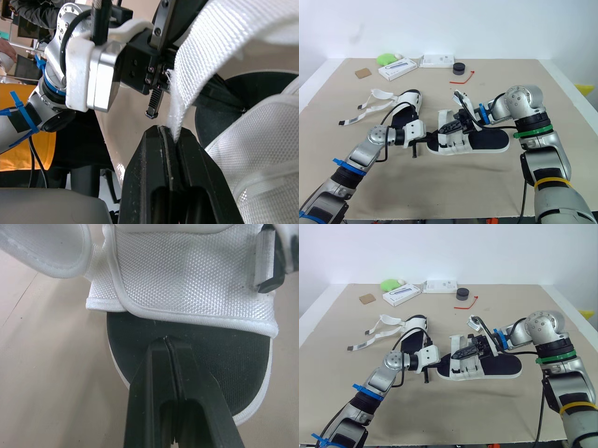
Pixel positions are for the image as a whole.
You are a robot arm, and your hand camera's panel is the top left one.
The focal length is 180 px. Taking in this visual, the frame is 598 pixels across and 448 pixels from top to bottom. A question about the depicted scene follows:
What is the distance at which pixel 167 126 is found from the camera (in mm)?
85

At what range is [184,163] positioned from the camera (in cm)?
6.3

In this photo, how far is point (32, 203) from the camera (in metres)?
0.252

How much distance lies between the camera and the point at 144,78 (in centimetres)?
14.6

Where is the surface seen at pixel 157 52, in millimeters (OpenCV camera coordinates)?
(6, -48, 140)

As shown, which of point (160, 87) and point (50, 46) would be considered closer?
point (160, 87)

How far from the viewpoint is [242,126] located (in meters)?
0.121

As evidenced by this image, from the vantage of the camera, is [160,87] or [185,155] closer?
[185,155]

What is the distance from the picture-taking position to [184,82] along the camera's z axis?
0.240ft

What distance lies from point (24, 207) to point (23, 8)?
1389 millimetres

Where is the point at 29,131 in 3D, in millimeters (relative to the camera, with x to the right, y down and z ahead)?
(-190, 28, 288)

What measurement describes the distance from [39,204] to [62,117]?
13.0 centimetres

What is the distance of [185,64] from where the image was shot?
7.3cm

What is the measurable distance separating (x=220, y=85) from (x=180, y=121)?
0.076m

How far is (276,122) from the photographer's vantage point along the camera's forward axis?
10.2 cm

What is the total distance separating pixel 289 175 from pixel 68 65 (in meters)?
0.127

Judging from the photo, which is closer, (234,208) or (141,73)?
(234,208)
